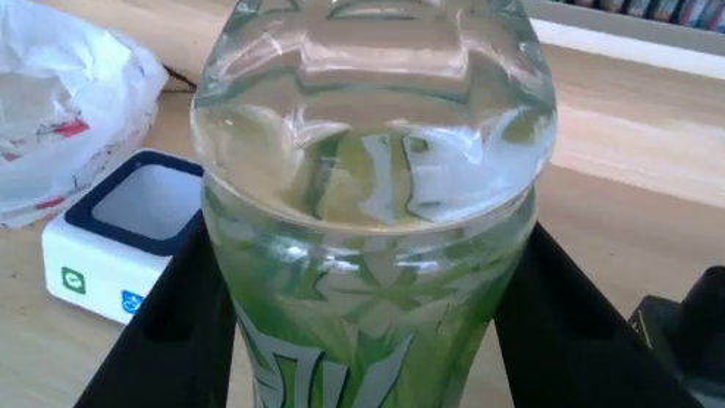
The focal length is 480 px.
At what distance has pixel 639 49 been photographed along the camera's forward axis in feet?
1.570

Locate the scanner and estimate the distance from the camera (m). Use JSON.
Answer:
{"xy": [131, 237], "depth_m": 0.280}

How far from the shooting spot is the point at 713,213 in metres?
0.577

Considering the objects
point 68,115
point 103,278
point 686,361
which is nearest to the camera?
point 686,361

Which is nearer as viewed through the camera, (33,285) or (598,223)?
(33,285)

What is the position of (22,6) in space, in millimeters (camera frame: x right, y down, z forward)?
(-364, -213, 487)

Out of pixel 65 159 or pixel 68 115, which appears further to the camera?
pixel 68 115

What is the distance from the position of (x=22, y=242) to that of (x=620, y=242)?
536 millimetres

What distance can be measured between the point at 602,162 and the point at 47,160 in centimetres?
59.7

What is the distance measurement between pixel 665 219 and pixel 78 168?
596mm

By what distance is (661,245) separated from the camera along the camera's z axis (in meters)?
0.503

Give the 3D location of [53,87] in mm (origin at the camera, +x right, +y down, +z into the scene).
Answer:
(-355, -135, 524)

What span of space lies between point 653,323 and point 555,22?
32.3 cm

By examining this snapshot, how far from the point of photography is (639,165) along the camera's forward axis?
1.953 ft

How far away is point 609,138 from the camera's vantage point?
1.935 ft

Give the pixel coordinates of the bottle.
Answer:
[366,244]

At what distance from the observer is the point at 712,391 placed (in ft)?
0.694

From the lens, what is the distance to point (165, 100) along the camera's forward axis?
58.6 centimetres

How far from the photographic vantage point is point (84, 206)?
11.47 inches
